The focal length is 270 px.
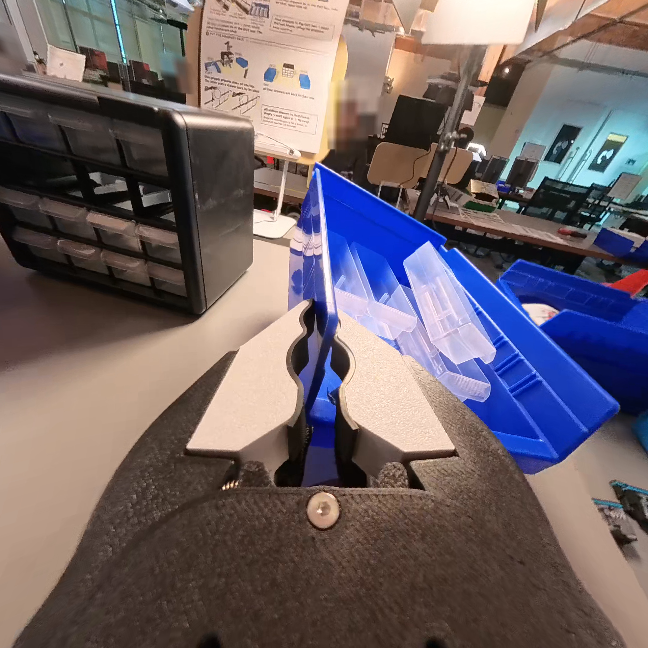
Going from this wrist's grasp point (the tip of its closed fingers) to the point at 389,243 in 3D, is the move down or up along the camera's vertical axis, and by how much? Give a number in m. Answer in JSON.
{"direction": "up", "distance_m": 0.100}

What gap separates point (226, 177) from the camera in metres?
0.316

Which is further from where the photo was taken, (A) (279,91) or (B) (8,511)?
(A) (279,91)

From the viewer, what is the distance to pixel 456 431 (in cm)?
7.0

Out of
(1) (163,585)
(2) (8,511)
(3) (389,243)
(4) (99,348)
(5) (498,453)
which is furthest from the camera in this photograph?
(3) (389,243)

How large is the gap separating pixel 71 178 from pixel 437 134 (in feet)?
5.769

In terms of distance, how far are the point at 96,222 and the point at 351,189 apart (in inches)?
11.62

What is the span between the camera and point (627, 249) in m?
1.550

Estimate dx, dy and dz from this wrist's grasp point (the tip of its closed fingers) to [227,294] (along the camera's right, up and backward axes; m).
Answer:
(-0.143, 0.030, -0.254)

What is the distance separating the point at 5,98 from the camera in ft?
0.826

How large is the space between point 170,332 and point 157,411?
0.364 feet

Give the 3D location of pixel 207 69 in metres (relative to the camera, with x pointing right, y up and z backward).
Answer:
(-0.245, 0.537, -0.572)

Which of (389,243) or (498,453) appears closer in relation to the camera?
(498,453)

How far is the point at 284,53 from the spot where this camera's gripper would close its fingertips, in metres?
0.657

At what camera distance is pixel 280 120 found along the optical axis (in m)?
0.585

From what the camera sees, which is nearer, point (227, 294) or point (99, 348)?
point (99, 348)

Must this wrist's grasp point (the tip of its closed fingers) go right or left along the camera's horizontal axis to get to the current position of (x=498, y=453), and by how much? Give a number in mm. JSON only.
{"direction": "right", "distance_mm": 43}

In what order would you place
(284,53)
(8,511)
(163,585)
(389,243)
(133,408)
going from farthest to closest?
1. (284,53)
2. (389,243)
3. (133,408)
4. (8,511)
5. (163,585)

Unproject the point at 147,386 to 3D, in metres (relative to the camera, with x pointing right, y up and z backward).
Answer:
(-0.169, -0.060, -0.262)

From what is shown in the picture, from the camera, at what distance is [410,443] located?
0.219 feet

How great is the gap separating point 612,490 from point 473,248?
132.08 inches

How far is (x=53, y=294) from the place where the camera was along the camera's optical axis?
34.2 cm

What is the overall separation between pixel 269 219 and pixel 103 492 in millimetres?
631

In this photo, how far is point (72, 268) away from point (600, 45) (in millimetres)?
8732

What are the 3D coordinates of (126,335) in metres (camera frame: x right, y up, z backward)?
(-0.224, -0.013, -0.308)

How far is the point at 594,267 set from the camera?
4030 millimetres

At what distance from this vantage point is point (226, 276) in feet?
1.258
